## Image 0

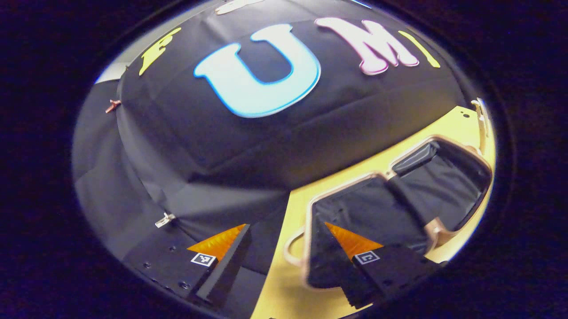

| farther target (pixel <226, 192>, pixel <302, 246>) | pixel <226, 192> |
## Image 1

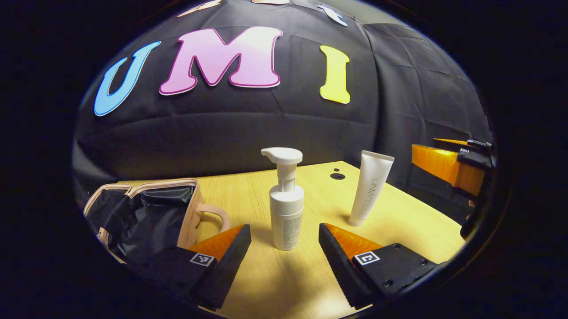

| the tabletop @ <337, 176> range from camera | 0.48 metres |
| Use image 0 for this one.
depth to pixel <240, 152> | 0.46 metres |
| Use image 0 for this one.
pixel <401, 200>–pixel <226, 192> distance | 0.60 metres |
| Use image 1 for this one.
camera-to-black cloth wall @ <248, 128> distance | 0.42 metres |
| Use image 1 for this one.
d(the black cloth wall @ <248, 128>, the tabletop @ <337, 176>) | 0.35 metres |
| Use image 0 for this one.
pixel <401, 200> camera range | 0.22 metres |
